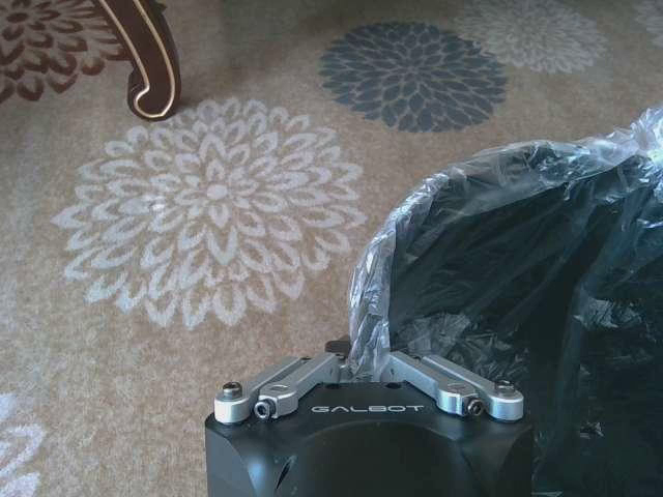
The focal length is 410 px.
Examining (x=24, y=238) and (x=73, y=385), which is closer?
(x=73, y=385)

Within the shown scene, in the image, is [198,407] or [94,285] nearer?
[198,407]

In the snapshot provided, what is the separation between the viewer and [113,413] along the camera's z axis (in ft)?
1.462

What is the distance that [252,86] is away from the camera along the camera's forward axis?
0.769 metres

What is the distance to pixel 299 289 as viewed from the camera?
1.770 feet

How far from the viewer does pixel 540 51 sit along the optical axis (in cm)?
88.1

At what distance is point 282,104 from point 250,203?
0.239 m

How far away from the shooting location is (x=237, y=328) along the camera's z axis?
50.7 cm

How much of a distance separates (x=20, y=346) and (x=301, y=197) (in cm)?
40.6

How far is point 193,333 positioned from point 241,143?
33.9cm

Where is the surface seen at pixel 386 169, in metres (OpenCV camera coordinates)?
(0.088, -0.139, 0.668)

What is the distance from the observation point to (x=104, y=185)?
0.622 m

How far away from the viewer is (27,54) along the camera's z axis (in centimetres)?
79.3

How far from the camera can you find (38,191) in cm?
61.1

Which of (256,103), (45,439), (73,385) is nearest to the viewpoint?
(45,439)

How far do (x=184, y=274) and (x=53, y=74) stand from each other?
543mm

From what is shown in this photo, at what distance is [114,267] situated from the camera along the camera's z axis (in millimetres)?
545

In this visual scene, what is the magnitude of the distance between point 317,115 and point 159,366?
0.492m

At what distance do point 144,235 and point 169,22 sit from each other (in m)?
0.574

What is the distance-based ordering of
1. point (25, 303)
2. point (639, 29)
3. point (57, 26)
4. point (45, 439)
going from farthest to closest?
point (639, 29) > point (57, 26) > point (25, 303) > point (45, 439)

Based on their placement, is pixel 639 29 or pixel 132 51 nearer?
pixel 132 51

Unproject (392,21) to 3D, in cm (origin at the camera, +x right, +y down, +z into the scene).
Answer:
(13.3, -53.0, 92.0)

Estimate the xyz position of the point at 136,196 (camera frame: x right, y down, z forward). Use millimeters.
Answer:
(-297, -88, 613)
